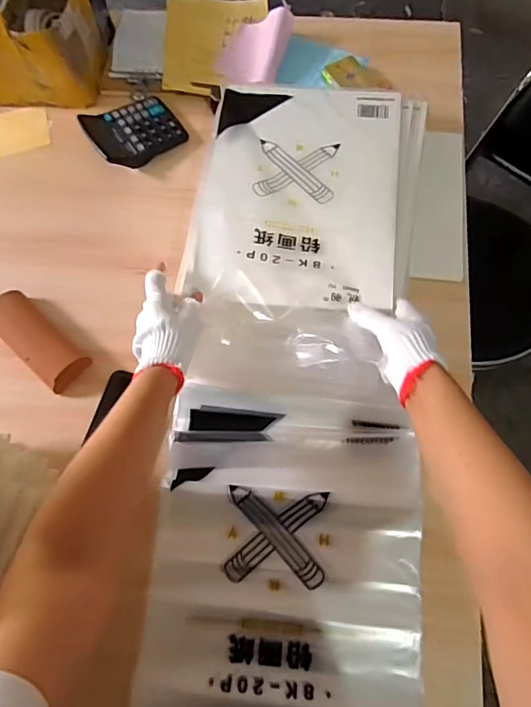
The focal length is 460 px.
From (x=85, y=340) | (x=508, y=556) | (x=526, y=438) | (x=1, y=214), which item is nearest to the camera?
(x=508, y=556)

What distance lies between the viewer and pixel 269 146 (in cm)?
67.4

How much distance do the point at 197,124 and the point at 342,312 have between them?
1.455ft

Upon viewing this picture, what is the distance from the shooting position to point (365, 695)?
0.471 m

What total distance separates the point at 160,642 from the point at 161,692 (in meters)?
0.044

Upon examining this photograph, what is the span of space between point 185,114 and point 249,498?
62.3 cm

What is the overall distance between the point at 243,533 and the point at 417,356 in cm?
28.0

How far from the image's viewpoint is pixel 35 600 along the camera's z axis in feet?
0.968

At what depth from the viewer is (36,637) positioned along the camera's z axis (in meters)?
0.281

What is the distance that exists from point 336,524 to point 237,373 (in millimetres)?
207

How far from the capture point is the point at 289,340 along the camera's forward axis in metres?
0.550

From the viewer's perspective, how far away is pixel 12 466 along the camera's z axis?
465 millimetres

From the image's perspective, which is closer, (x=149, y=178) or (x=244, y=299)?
(x=244, y=299)

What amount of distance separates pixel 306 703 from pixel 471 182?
1893 millimetres

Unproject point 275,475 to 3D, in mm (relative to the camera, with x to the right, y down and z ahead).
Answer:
(12, 148, 558)

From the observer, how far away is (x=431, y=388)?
434 millimetres

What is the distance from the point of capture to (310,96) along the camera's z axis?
713mm

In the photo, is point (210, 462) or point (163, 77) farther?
point (163, 77)

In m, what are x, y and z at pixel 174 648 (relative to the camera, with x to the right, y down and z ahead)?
(-0.097, 0.314, 0.489)

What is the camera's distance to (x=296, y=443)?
0.564 meters

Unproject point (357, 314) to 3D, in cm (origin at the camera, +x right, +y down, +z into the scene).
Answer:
(10.5, -4.4, 52.8)

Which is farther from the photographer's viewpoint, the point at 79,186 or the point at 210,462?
the point at 79,186

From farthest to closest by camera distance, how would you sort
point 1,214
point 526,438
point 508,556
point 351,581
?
point 526,438
point 1,214
point 351,581
point 508,556
